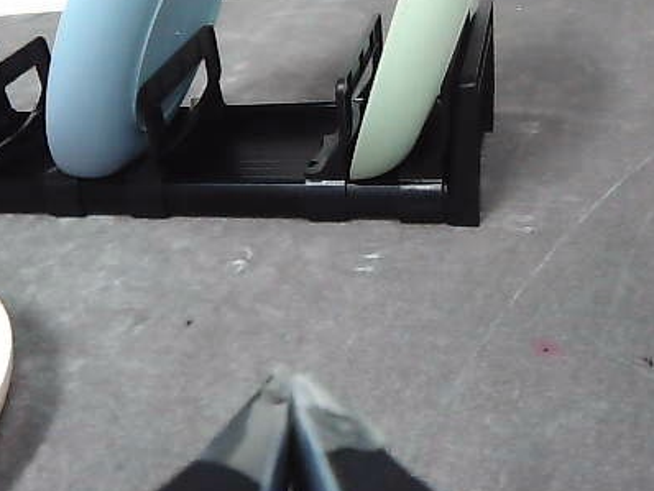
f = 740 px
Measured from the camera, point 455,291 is 0.342 m away.
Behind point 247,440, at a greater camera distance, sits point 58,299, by 0.276 m.
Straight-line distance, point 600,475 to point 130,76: 0.280 m.
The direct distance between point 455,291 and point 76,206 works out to 0.237 m.
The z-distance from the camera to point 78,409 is 0.311 m.
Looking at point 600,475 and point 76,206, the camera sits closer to point 600,475.
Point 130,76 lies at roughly 0.375 m from the camera.
